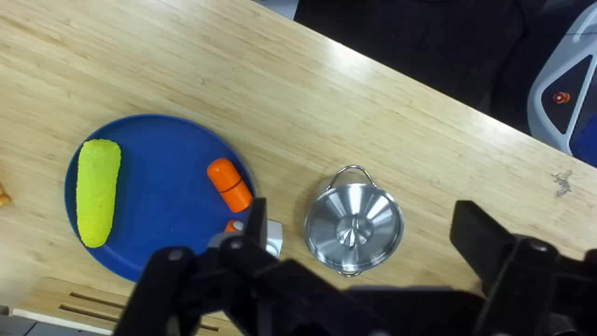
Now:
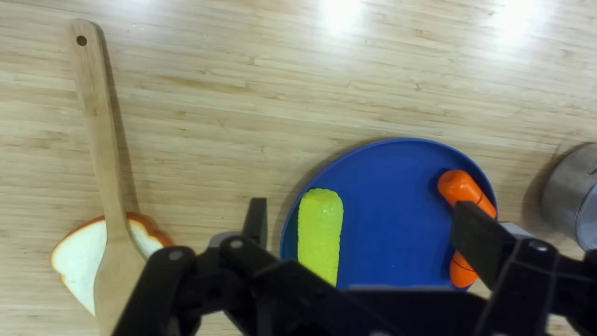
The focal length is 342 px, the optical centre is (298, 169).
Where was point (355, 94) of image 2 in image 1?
[150, 73]
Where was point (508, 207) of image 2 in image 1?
[280, 209]
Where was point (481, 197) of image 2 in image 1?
[237, 183]
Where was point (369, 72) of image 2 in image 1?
[163, 58]
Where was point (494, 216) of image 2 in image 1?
[248, 206]
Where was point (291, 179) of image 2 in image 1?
[91, 127]
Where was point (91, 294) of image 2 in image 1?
out of view
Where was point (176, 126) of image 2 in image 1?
[1, 55]
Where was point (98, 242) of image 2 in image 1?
out of view
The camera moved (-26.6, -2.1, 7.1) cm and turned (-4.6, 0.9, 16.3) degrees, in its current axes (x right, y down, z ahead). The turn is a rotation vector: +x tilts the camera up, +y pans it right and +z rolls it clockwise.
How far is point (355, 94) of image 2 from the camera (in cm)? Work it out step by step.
Match in image 1: (150, 73)
Lens distortion: small
With the camera's turn undone = (150, 73) rotated by (4.6, -0.9, -16.3) degrees = (115, 90)
Shift in x = 115 − 355 = -240 px
Pixels from centre = 115 − 298 = -183 px
Depth = (focal length × move right − pixels from centre × move ahead) ÷ shift = (342 × (-26.6) − (-183) × 7.1) ÷ (-240) = (-9097.2 − (-1299.3)) ÷ (-240) = -7797.9 ÷ (-240) = 32.5 cm
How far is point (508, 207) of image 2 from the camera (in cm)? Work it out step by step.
Match in image 1: (280, 209)
Lens distortion: small
With the camera's turn undone = (280, 209) rotated by (4.6, -0.9, -16.3) degrees = (283, 186)
Shift in x = 283 − 508 = -225 px
Pixels from centre = 283 − 298 = -15 px
Depth = (focal length × move right − pixels from centre × move ahead) ÷ shift = (342 × (-26.6) − (-15) × 7.1) ÷ (-225) = (-9097.2 − (-106.5)) ÷ (-225) = -8990.7 ÷ (-225) = 40.0 cm
